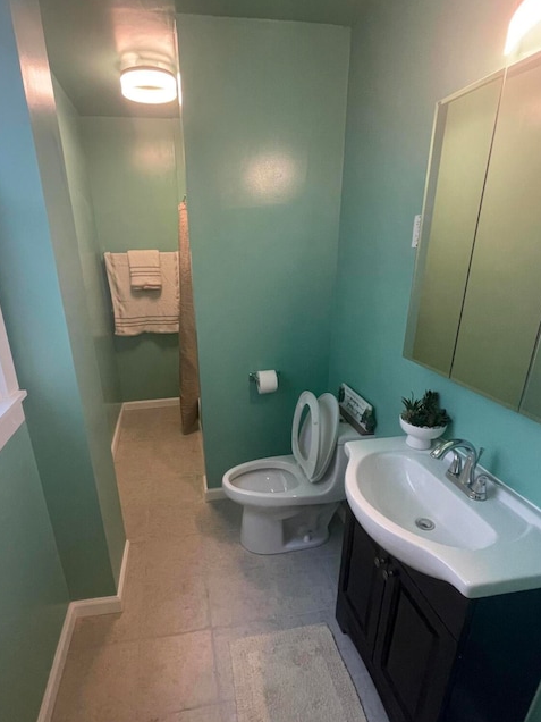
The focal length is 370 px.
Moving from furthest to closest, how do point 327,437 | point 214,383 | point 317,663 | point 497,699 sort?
point 214,383, point 327,437, point 317,663, point 497,699

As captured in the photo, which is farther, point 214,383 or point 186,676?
point 214,383

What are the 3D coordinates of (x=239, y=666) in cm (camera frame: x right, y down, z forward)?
(-12, 120, 131)

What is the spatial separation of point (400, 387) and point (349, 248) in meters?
0.82

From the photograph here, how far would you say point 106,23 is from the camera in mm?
1715

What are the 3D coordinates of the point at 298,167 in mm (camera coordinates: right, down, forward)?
(125, -954, 2007)

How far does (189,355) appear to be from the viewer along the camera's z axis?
298 centimetres

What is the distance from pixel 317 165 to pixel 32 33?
4.18ft

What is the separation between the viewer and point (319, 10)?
5.81ft

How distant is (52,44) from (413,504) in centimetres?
254

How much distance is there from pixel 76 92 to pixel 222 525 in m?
2.89

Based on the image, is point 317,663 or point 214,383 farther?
point 214,383

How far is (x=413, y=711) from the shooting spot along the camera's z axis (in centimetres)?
100

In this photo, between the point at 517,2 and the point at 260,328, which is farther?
the point at 260,328

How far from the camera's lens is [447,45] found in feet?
4.39

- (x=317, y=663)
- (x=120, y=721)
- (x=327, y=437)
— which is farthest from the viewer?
(x=327, y=437)

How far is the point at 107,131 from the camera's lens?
3.00 metres

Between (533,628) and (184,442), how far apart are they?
2.58m

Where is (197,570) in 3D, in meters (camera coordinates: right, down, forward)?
(-0.38, 1.09, 1.77)

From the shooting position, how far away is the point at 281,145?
1.96m

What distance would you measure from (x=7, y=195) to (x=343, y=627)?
1.97 m

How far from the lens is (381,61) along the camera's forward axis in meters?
1.69

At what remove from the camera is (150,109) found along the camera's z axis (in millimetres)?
2861
